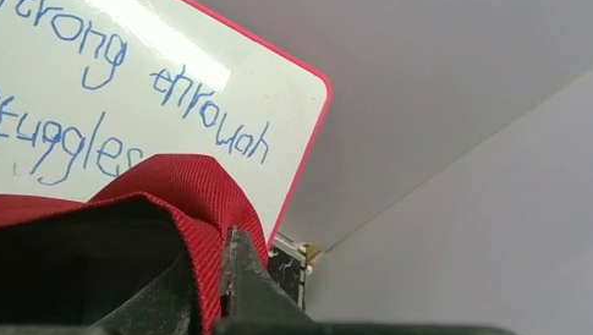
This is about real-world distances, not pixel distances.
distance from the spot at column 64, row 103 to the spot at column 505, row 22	48.5 centimeters
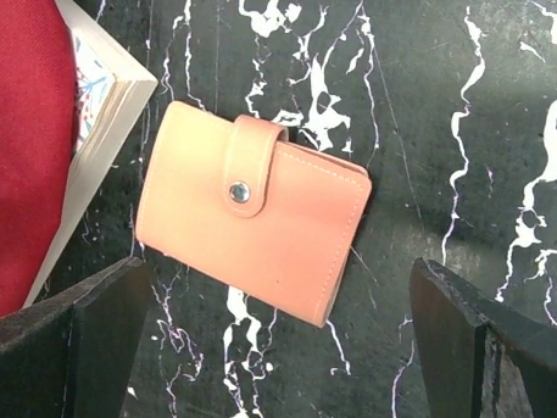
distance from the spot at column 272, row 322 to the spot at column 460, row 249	10.2 centimeters
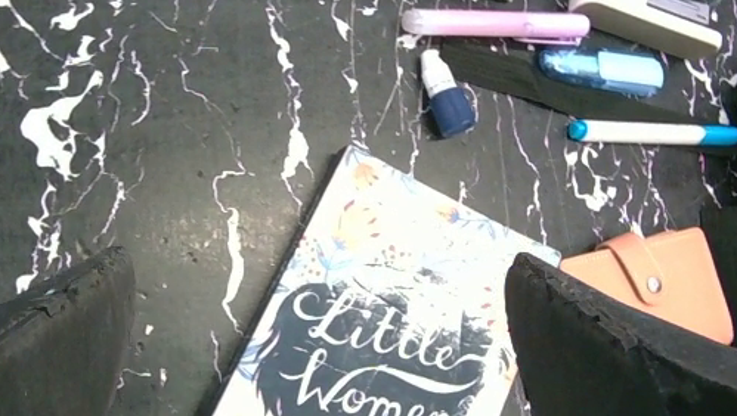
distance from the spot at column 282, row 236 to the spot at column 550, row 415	23.0 centimeters
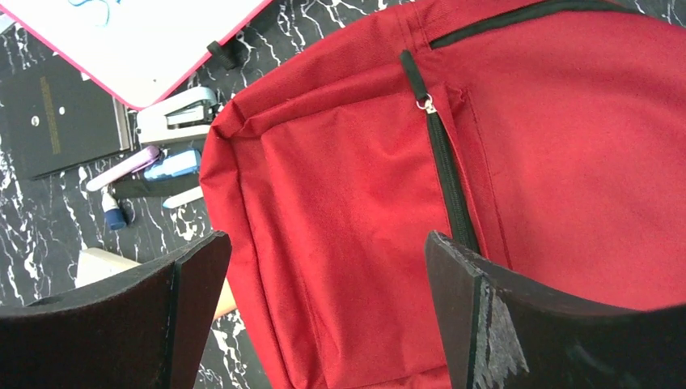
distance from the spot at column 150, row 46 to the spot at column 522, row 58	35.9 centimeters
